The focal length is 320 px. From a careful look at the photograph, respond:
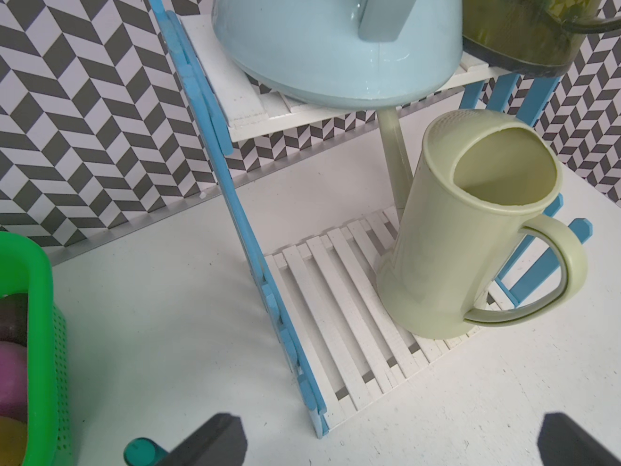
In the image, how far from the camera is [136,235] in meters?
0.472

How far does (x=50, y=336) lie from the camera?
300 millimetres

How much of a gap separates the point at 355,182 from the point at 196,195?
24.8 centimetres

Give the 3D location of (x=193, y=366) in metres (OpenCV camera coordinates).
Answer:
(-0.126, 0.139, 0.377)

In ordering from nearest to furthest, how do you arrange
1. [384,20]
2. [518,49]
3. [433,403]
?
[384,20] → [518,49] → [433,403]

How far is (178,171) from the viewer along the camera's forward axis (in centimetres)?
49.8

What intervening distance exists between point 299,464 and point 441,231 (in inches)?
10.18

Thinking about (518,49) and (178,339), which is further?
(178,339)

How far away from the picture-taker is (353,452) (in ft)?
1.066

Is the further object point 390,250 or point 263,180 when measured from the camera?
point 263,180

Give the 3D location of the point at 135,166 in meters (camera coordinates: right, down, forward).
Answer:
(-0.229, -0.084, 0.462)

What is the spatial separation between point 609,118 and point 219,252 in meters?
0.676

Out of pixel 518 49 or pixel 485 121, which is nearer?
pixel 518 49

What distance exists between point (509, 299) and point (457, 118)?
269 millimetres

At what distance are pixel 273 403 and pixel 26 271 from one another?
0.909 feet

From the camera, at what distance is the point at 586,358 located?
36.1cm

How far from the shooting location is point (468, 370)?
1.181 ft

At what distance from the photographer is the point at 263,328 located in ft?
1.301

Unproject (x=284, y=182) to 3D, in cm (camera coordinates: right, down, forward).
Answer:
(-3.8, -7.6, 51.9)

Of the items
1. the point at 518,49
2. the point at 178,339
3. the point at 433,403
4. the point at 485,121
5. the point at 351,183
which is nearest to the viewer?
the point at 518,49

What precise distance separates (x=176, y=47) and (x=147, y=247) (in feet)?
1.106

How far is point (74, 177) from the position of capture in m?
0.435

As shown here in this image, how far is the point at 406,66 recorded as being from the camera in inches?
6.11
